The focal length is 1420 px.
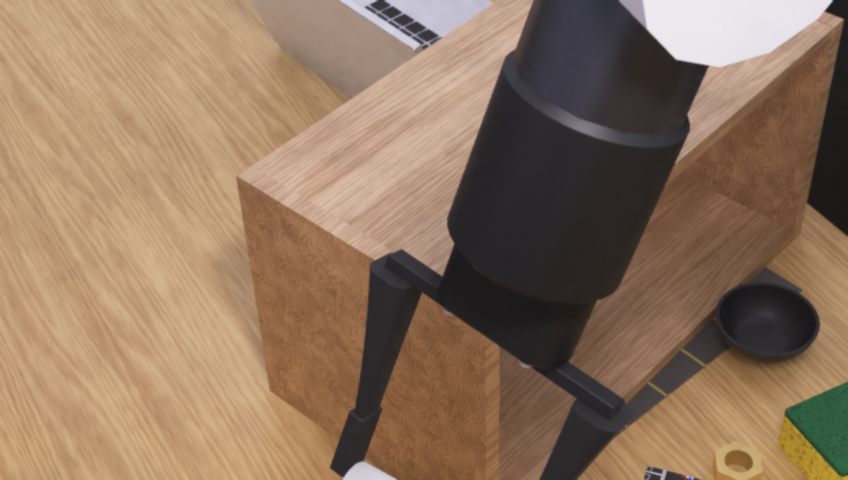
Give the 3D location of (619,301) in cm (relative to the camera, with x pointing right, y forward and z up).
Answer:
(15.8, 114.6, -5.0)

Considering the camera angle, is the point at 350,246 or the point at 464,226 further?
the point at 350,246

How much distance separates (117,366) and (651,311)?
1.407 ft

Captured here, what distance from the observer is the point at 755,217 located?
1.215m

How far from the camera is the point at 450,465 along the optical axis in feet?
3.173

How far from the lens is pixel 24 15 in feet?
4.933

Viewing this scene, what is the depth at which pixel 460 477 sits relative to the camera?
96.6 cm

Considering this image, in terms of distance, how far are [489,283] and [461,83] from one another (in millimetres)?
555

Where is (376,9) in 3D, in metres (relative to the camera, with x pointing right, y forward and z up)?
(-0.049, 1.469, 0.239)

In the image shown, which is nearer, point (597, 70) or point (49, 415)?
point (597, 70)

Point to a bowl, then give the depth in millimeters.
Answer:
[767, 322], 1134 millimeters

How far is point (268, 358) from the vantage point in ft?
3.525

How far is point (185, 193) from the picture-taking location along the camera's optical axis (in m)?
1.282

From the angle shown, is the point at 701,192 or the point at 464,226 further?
the point at 701,192

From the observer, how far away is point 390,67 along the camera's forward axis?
1.201 m

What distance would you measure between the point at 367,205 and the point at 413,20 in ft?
1.839

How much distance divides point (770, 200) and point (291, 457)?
18.20 inches

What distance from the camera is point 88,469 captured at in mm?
1053
